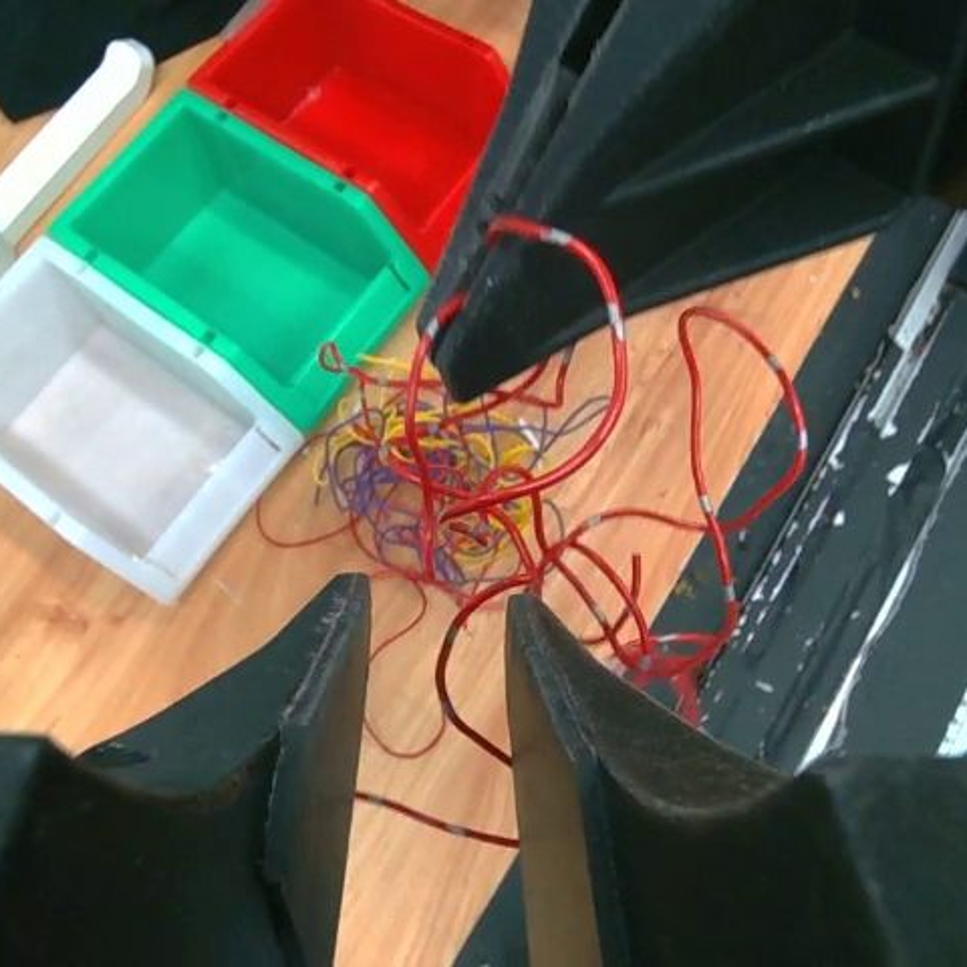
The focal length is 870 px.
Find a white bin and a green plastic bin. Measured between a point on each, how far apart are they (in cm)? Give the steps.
White bin: at (105, 418), depth: about 53.6 cm
Green plastic bin: at (218, 226), depth: about 57.0 cm
Gap across the image: about 14.2 cm
Depth gap = 57.0 - 53.6 = 3.4 cm
Total distance = sqrt(gap across the image^2 + depth gap^2) = sqrt(14.2^2 + 3.4^2) = 14.6 cm
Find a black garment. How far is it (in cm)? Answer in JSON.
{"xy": [35, 71], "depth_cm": 60.3}
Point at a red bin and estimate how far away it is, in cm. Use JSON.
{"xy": [367, 85], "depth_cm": 59.0}
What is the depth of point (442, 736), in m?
0.468
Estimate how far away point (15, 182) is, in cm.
57.0
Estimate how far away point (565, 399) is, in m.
0.519
